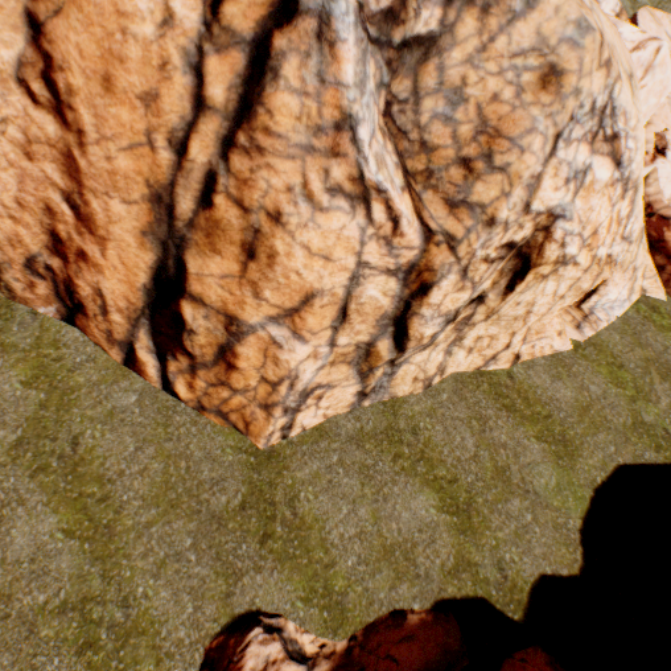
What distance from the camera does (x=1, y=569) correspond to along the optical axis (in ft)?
23.4

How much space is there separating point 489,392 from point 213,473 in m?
6.52

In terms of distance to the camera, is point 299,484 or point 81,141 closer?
point 81,141

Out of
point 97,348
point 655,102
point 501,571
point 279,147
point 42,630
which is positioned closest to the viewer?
point 279,147

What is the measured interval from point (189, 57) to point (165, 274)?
347cm

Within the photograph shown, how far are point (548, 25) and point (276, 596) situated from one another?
34.0ft

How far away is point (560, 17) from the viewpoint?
6234 millimetres

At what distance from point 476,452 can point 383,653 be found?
4.20 m

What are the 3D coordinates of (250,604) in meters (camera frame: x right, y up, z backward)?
(-1.45, -4.59, -7.45)

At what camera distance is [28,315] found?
9009mm

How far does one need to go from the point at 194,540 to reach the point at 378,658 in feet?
12.1

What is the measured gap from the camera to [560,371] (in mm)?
10876

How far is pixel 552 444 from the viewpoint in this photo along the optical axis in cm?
986

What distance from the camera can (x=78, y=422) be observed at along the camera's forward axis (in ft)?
27.5

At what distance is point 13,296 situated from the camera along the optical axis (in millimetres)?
9016

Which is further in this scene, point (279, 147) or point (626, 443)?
point (626, 443)

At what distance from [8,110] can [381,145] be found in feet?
20.1

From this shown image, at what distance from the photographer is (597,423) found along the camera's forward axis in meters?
10.4

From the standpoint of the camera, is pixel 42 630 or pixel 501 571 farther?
pixel 501 571

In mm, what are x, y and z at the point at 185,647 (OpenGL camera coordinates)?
(-2409, -5023, -7072)

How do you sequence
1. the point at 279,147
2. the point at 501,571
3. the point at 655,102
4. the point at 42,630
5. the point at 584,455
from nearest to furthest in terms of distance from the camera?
the point at 279,147 → the point at 42,630 → the point at 501,571 → the point at 584,455 → the point at 655,102

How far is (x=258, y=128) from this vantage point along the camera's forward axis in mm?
6146

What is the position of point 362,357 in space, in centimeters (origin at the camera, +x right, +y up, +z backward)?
(55, -42, -850)
